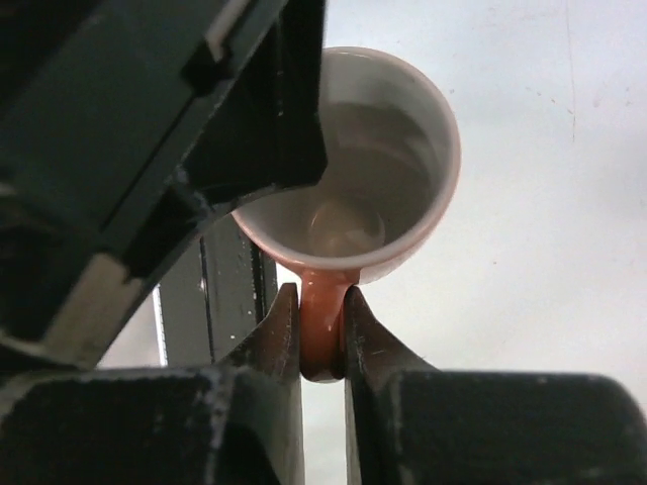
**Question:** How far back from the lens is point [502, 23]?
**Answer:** Around 374 millimeters.

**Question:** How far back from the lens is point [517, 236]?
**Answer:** Around 403 millimeters.

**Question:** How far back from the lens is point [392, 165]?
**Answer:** Around 146 millimeters.

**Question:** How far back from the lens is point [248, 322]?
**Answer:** Around 461 millimeters.

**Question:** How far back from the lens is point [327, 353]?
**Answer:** Around 116 millimeters.

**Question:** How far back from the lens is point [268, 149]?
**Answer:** Around 112 millimeters.

